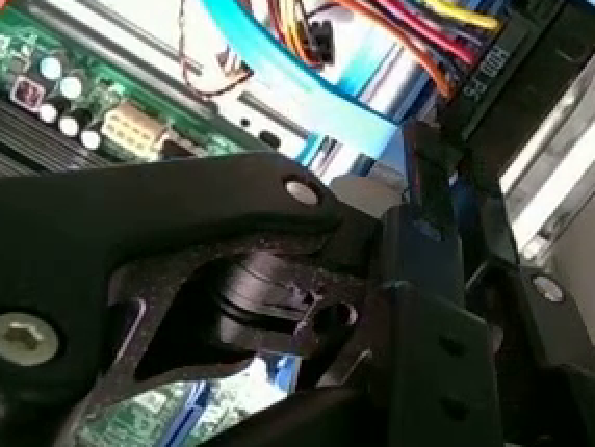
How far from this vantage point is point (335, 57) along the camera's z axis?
0.282 meters

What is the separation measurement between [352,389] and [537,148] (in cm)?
8.9

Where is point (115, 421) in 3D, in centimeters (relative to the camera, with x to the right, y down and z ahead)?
(-8.3, 9.1, 38.8)

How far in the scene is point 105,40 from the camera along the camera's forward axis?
318 mm

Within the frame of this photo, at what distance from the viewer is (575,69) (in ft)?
0.498

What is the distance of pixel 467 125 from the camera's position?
15.6 cm

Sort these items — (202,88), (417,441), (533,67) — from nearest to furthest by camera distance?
(417,441) < (533,67) < (202,88)

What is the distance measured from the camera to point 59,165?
12.91 inches

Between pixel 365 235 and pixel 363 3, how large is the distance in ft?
0.169

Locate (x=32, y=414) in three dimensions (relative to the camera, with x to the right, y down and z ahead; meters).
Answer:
(-0.021, 0.016, 0.069)

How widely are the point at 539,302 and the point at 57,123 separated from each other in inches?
9.50

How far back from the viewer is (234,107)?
320 mm

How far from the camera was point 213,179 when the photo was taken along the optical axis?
0.352ft

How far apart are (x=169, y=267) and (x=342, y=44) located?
0.197 metres

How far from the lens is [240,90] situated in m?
0.312

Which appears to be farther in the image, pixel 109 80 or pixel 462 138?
pixel 109 80

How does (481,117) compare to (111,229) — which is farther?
(481,117)

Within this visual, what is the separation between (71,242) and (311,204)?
0.037 meters

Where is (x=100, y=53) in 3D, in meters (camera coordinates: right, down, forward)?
(-0.073, -0.064, 0.318)

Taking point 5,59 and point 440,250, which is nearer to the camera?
point 440,250

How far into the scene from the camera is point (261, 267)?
0.355ft

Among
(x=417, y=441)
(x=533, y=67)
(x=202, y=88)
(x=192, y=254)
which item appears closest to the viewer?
(x=417, y=441)

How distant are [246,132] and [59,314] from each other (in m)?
0.252
